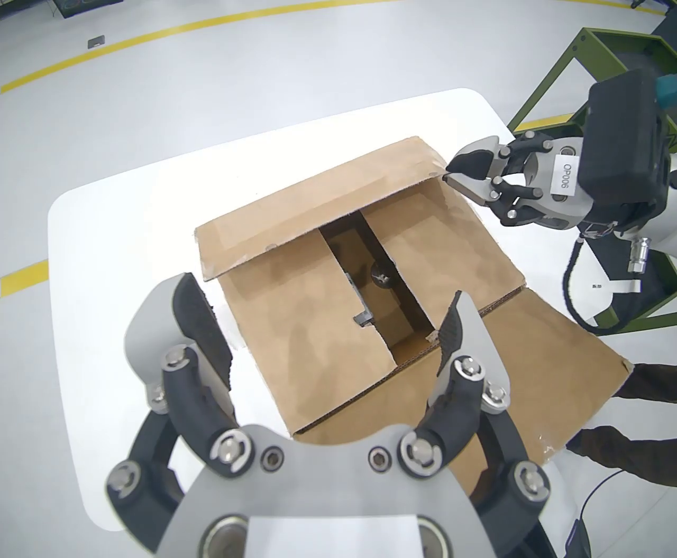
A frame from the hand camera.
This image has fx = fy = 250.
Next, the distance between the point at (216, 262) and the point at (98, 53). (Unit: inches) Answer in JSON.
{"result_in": 90.5}
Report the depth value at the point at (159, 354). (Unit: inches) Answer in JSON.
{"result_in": 3.1}
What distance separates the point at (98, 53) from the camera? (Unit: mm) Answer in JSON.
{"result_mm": 1415}
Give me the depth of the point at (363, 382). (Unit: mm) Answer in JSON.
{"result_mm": 243}
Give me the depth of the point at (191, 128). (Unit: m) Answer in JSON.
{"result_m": 1.281}
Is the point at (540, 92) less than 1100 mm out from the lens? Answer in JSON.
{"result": true}
